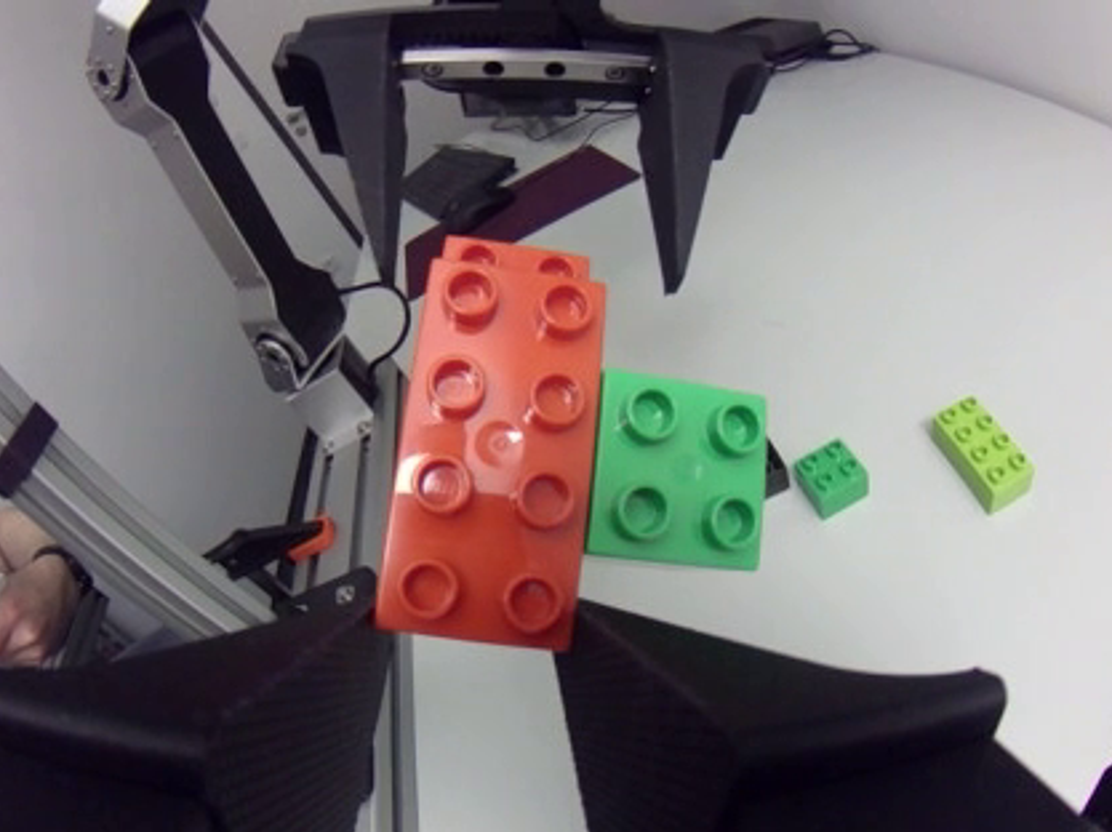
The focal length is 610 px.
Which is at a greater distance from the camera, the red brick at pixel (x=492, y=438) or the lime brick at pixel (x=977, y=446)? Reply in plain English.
That's the lime brick.
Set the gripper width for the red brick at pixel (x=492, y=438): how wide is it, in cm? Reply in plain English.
Around 3.0 cm across.
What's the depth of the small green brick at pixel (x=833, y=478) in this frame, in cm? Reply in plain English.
The small green brick at pixel (x=833, y=478) sits about 27.7 cm away.
